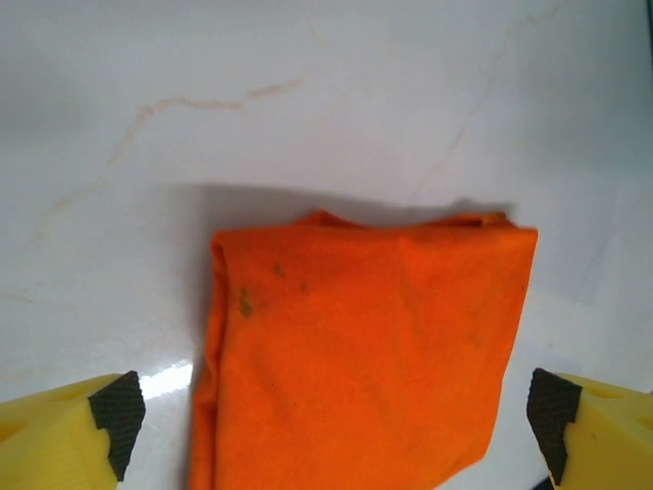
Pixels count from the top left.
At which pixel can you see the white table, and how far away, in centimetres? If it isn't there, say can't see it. [306, 92], 19 cm
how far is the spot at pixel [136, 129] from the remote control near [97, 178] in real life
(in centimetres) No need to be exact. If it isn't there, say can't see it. can't see it
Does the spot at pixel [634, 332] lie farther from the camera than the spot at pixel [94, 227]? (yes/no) Yes.
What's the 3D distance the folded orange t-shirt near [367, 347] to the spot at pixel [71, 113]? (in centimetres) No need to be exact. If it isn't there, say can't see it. I get 17 cm.
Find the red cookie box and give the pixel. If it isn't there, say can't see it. can't see it
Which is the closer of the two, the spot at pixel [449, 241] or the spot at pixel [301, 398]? The spot at pixel [301, 398].
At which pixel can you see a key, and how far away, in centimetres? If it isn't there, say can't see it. can't see it
